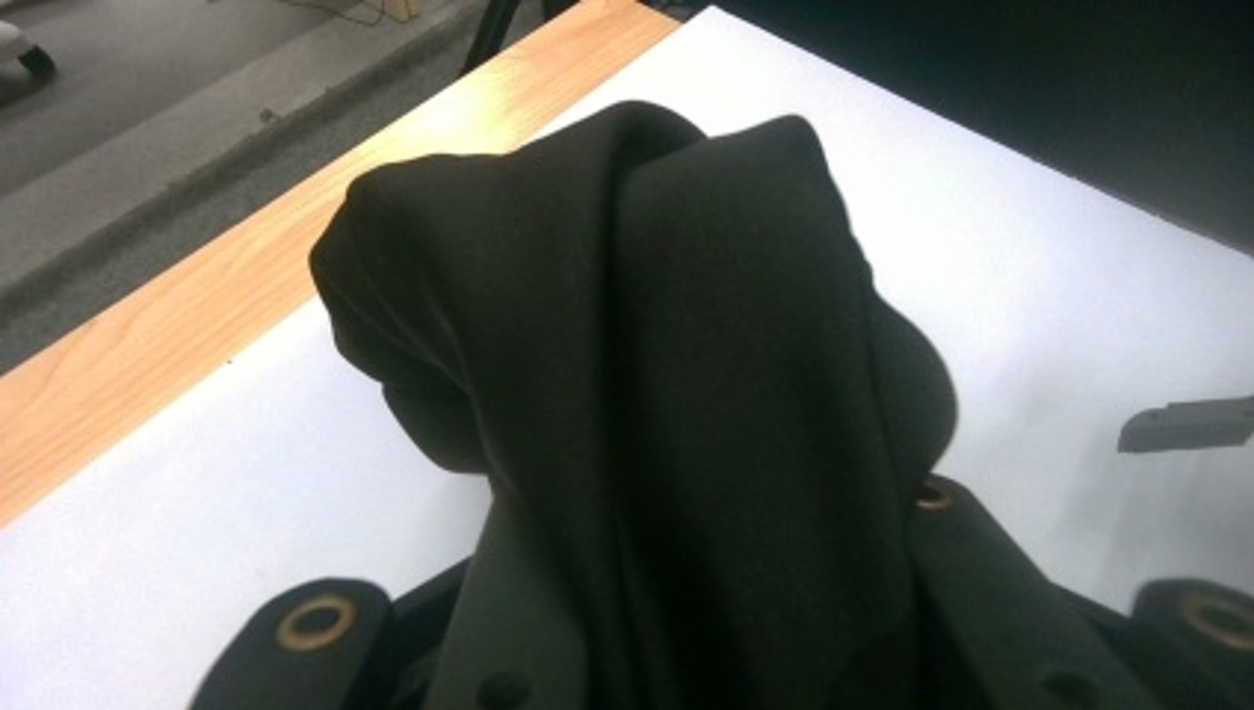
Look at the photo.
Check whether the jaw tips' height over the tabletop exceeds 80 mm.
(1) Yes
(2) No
(1) Yes
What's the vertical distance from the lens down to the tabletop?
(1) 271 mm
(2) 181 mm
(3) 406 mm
(1) 271 mm
